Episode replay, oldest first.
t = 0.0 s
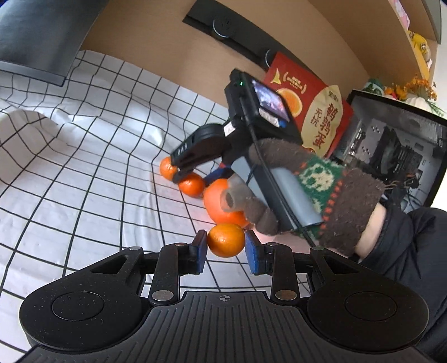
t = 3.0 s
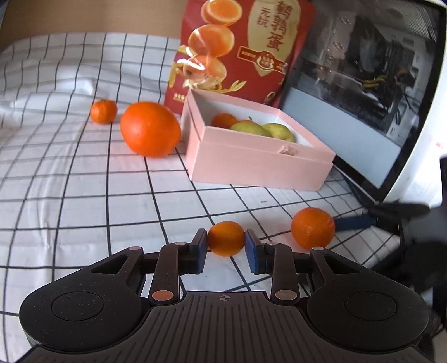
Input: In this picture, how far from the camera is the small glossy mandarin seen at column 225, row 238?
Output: Roughly 14.5 cm.
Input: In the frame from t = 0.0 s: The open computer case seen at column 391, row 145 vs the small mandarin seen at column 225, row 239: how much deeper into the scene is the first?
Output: The open computer case seen at column 391, row 145 sits 29.4 cm further back.
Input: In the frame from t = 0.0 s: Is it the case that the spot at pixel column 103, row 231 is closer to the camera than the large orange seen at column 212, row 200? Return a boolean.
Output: true
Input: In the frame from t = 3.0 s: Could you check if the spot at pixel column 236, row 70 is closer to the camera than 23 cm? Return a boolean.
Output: false
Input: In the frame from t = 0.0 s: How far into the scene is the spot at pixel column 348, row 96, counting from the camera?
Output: About 51.9 cm.
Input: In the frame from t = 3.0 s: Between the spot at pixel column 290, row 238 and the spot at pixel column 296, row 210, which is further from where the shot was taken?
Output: It's the spot at pixel column 296, row 210.
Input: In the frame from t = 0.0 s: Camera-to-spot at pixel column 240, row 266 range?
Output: Its depth is about 24.3 cm.
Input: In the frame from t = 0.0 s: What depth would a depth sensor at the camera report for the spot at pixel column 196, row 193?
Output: I'd say 34.8 cm.
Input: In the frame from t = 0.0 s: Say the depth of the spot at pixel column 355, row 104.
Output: Its depth is about 50.0 cm.
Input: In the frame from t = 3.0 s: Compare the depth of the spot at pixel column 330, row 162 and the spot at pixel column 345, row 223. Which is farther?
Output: The spot at pixel column 330, row 162 is more distant.
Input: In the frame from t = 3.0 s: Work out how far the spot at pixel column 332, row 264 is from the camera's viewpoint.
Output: About 7.5 cm from the camera.
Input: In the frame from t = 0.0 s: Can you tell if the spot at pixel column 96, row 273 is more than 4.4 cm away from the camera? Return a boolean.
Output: true
